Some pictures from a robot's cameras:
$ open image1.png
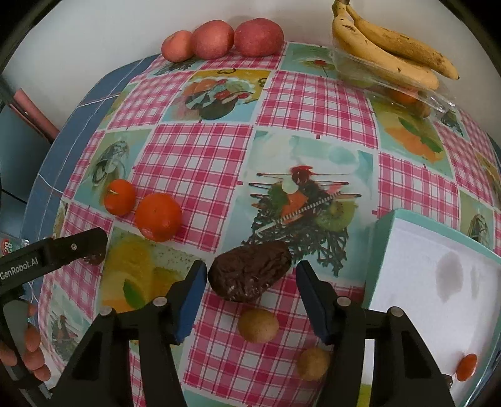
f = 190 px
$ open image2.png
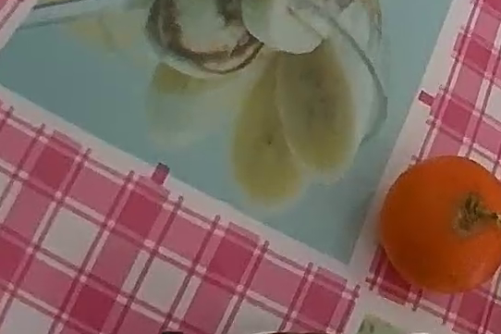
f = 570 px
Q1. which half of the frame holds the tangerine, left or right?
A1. Right.

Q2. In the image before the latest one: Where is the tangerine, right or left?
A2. Left.

